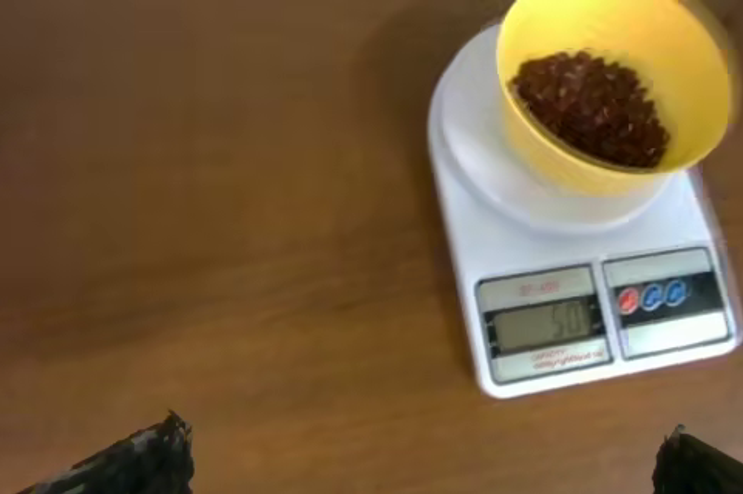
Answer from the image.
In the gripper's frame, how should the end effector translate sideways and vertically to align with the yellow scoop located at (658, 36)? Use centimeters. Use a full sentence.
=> Aligning the claw with the yellow scoop located at (658, 36) in the tool frame takes 12.4 cm to the right and 7.2 cm up.
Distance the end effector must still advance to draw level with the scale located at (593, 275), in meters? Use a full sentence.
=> Along where the gripper points, the separation between its tips and the scale located at (593, 275) is 0.178 m.
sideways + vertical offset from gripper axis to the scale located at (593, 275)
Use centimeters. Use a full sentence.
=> The in-plane displacement from the gripper axis to the scale located at (593, 275) amounts to 9.0 cm to the right and 4.7 cm down.
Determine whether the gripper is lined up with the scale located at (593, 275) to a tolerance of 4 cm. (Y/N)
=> N
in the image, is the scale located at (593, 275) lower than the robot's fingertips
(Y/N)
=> N.
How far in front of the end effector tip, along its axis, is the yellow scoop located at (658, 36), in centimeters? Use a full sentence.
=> Moving straight along its axis, the tool tip reaches the level of the yellow scoop located at (658, 36) after 23.2 cm.
